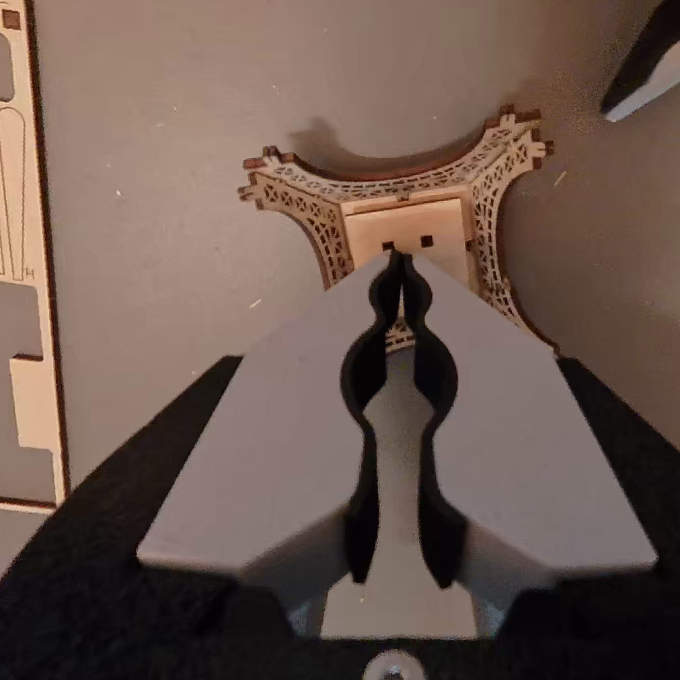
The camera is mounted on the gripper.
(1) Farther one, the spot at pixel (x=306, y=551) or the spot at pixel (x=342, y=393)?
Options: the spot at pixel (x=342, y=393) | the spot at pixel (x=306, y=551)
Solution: the spot at pixel (x=342, y=393)
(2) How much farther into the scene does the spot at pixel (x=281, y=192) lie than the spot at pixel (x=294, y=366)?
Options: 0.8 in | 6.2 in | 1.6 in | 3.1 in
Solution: 1.6 in
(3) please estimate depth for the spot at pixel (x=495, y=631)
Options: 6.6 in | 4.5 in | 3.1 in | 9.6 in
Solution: 3.1 in
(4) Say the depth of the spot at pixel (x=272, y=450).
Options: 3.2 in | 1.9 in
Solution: 3.2 in
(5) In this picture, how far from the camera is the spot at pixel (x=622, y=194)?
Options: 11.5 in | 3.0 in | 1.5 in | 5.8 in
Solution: 5.8 in
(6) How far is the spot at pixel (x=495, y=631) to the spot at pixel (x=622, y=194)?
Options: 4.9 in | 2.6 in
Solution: 4.9 in
